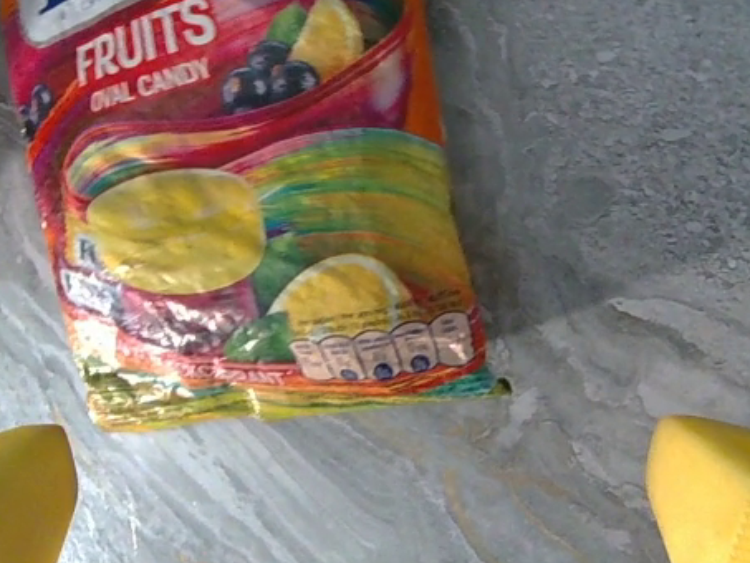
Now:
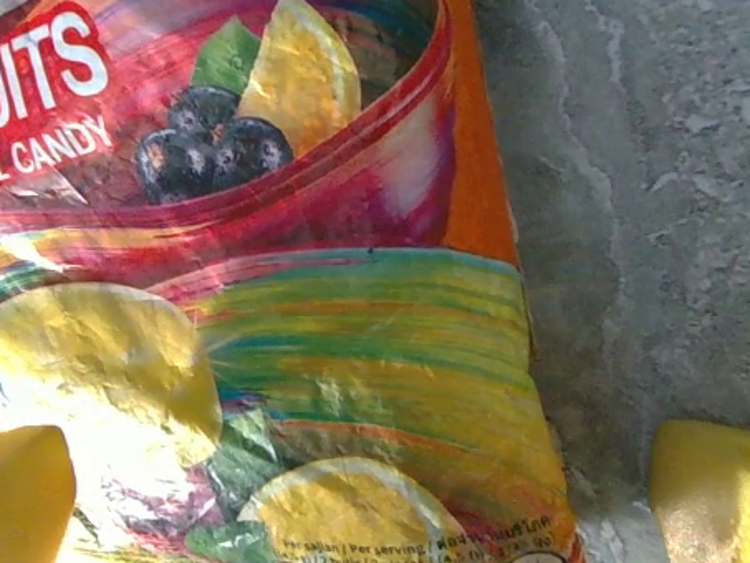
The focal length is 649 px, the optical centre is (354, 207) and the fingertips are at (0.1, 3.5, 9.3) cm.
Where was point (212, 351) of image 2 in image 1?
[262, 199]
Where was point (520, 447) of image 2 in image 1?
[443, 246]
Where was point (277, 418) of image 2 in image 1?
[302, 234]
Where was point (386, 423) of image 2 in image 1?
[369, 229]
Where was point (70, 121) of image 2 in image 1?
[184, 61]
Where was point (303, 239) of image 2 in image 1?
[323, 127]
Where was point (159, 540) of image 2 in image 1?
[202, 357]
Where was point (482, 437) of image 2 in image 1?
[423, 238]
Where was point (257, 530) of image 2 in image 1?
[281, 318]
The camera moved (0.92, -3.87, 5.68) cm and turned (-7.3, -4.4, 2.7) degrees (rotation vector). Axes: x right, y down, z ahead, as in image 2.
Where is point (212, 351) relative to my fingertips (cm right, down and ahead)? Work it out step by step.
Match in image 1: (262, 199)
Lens distortion: small
Corrected for the turn = (262, 199) rotated by (7.3, 4.4, -2.7) degrees = (310, 119)
Parallax in y = 119 − 351 = -232 px
Pixels from centre = 119 − 207 = -88 px
Depth = (focal length × move down − pixels from centre × move ahead) ÷ parallax = (649 × (-3.87) − (-88) × 5.68) ÷ (-232) = (-2511.63 − (-499.84)) ÷ (-232) = -2011.79 ÷ (-232) = 8.7 cm
Right of the camera = (x − centre x) × depth ÷ focal length = (212 − 354) × 8.7 ÷ 649 = -1.9 cm
Down from the camera = (y − centre y) × depth ÷ focal length = (351 − 207) × 8.7 ÷ 649 = 1.9 cm
From the fingertips = (right, down, depth) − fingertips = (-1.9, 1.9, 8.7) − (0.1, 3.5, 9.3) = (-2.0, -1.6, -0.6) cm
Between the fingers? maybe
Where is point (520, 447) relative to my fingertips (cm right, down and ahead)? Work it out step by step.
Match in image 1: (443, 246)
Lens distortion: small
Corrected for the turn = (443, 246) rotated by (7.3, 4.4, -2.7) degrees = (494, 158)
Parallax in y = 158 − 447 = -289 px
Pixels from centre = 158 − 207 = -49 px
Depth = (focal length × move down − pixels from centre × move ahead) ÷ parallax = (649 × (-3.87) − (-49) × 5.68) ÷ (-289) = (-2511.63 − (-278.32)) ÷ (-289) = -2233.31 ÷ (-289) = 7.7 cm
Right of the camera = (x − centre x) × depth ÷ focal length = (520 − 354) × 7.7 ÷ 649 = 2.0 cm
Down from the camera = (y − centre y) × depth ÷ focal length = (447 − 207) × 7.7 ÷ 649 = 2.8 cm
From the fingertips = (right, down, depth) − fingertips = (2.0, 2.8, 7.7) − (0.1, 3.5, 9.3) = (1.9, -0.7, -1.6) cm
Between the fingers? maybe
